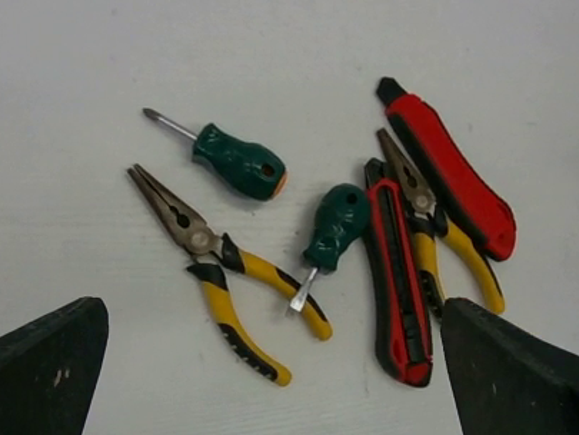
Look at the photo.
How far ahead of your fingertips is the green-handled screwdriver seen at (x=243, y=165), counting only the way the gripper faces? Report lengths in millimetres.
roughly 171mm
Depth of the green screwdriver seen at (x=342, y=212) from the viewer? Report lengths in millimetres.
roughly 357mm
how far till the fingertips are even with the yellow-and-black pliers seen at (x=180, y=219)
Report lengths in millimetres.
roughly 149mm
